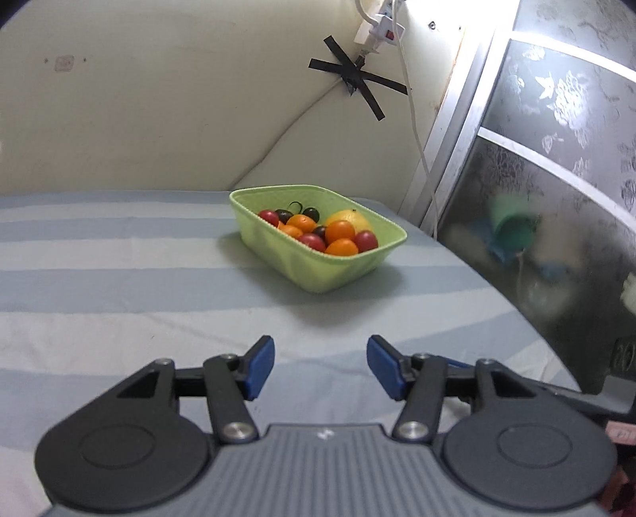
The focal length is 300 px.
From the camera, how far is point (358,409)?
19.2 centimeters
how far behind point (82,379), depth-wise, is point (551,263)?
31.5 centimeters
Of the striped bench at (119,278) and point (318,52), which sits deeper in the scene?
Point (318,52)
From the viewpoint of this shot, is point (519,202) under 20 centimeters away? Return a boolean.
False
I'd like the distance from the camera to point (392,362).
10.5 centimeters
